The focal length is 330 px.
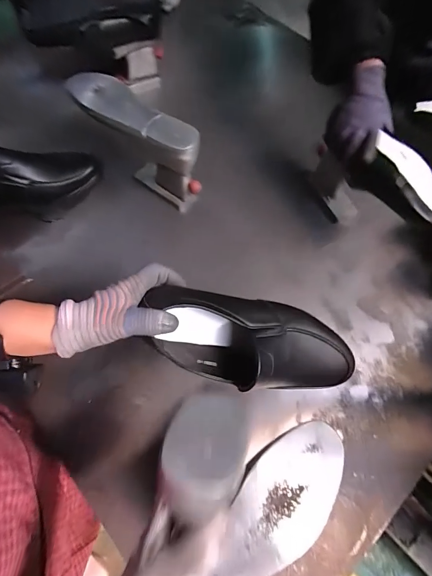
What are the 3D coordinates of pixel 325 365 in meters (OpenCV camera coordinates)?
(0.143, 0.101, 0.433)

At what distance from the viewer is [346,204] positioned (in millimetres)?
777

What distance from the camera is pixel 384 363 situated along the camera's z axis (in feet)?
1.998

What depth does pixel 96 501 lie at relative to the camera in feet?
1.639

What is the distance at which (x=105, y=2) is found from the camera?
2.396 ft

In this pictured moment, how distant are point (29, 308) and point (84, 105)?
43.3cm

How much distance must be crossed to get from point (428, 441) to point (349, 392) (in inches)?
5.79

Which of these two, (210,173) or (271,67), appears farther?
(271,67)

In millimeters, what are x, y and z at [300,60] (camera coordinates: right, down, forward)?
(239, -642, 938)

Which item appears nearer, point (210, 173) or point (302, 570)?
point (302, 570)

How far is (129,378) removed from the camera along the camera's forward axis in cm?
57.3

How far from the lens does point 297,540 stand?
342 millimetres

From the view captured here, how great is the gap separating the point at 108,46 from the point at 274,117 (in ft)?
1.441

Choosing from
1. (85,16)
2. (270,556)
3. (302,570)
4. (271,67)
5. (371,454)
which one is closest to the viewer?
(270,556)

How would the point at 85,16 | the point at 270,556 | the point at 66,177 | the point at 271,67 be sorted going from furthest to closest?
the point at 271,67, the point at 85,16, the point at 66,177, the point at 270,556

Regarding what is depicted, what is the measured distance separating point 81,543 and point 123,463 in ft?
0.572

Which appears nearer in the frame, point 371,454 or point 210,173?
point 371,454

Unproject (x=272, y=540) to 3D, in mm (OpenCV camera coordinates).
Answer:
(58, 257, 338)

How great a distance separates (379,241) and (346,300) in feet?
0.583

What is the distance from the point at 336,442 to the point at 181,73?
0.934 metres

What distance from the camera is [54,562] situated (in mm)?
398

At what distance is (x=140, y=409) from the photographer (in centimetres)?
54.7

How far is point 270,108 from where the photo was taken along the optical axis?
0.911 meters
